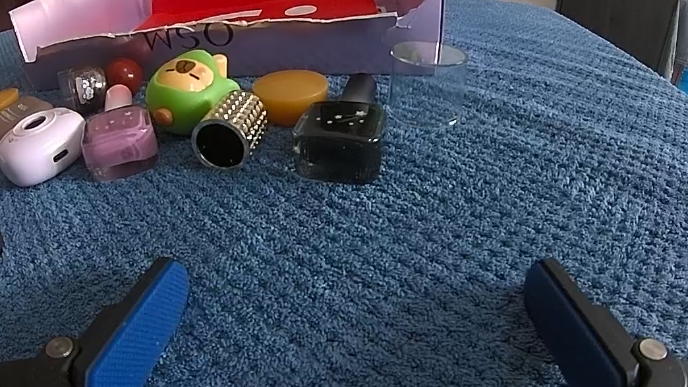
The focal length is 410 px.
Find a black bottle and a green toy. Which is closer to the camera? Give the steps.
Black bottle: pixel (335, 134), depth ≈ 15.1 cm
Green toy: pixel (188, 84), depth ≈ 17.5 cm
Comparison: 15.1 < 17.5
Answer: black bottle
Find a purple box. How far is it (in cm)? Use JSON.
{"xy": [82, 24], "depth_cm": 30.7}
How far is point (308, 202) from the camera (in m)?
0.147
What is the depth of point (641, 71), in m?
0.292
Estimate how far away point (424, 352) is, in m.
0.094
